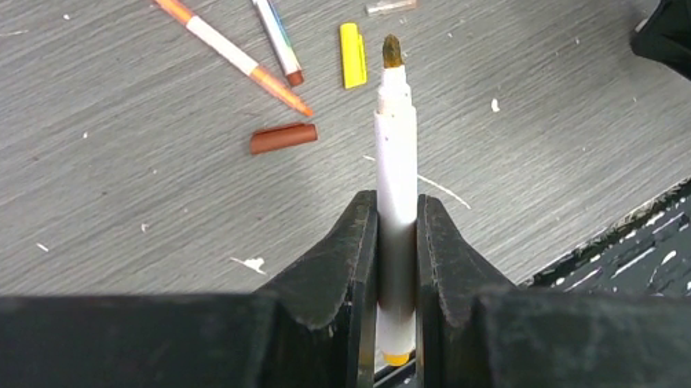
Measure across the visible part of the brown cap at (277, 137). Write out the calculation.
Actual span: about 4.1 cm
Edge pixels: (250, 144), (316, 128)
Span in the image = sqrt((316 - 250)^2 + (144 - 128)^2) = 68 px
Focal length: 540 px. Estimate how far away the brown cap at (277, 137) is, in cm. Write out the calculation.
Distance from the camera = focal length * actual span / span in the image = 540 * 4.1 / 68 = 32.6 cm
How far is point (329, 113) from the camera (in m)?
0.35
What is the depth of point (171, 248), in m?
0.33
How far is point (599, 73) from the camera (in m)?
0.39
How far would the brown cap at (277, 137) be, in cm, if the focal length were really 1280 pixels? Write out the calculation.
Distance from the camera = focal length * actual span / span in the image = 1280 * 4.1 / 68 = 77.2 cm
